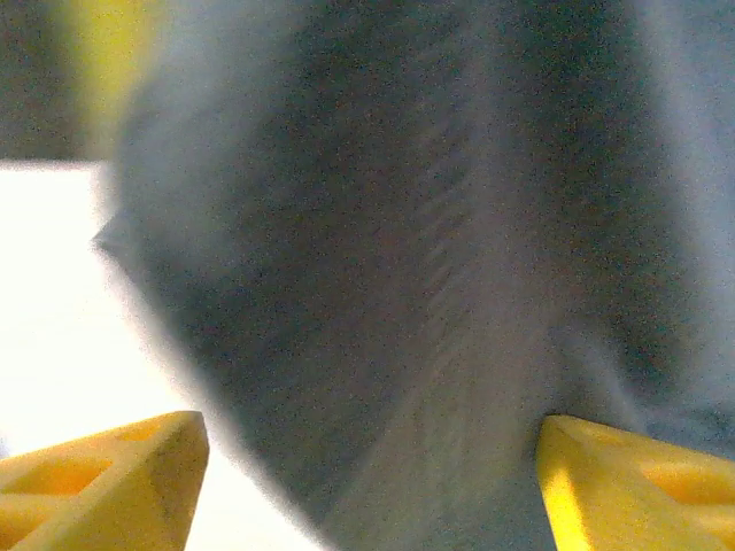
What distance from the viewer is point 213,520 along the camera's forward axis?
155mm

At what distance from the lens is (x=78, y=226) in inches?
7.37

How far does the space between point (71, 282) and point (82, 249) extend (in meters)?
0.014

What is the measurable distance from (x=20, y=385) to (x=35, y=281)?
4.1 cm

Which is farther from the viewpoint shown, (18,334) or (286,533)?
(18,334)

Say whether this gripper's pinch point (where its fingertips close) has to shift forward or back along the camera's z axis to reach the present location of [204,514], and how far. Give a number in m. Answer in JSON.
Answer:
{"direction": "forward", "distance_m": 0.062}

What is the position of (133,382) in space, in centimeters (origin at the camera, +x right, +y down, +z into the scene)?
(-8.8, 4.1, 17.0)

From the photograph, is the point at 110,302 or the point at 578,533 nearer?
the point at 578,533

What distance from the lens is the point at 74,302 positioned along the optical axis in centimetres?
18.0

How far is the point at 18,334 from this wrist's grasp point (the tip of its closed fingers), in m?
0.164

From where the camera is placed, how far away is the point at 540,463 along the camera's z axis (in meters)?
0.094

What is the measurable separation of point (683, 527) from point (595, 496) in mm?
17

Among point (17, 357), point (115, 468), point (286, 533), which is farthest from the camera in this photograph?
point (17, 357)

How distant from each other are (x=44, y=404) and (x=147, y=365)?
0.043 m

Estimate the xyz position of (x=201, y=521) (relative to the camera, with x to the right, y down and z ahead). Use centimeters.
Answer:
(-5.7, 8.6, 15.6)

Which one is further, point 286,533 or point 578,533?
point 286,533

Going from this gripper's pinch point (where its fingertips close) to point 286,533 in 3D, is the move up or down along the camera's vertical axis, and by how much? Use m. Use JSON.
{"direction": "down", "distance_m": 0.054}

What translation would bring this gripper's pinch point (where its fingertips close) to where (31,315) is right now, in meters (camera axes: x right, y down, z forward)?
(-0.136, -0.018, 0.086)

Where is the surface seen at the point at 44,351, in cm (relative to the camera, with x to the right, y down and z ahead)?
(-12.7, 3.0, 17.6)

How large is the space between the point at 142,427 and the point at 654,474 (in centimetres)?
8.8

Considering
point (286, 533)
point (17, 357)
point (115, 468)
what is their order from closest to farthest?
1. point (115, 468)
2. point (286, 533)
3. point (17, 357)

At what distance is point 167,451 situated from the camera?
0.258ft

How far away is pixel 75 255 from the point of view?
184mm

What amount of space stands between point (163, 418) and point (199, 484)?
0.018 meters

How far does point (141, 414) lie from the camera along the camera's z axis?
166mm

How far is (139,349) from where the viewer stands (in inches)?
6.79

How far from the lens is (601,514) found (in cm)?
7.0
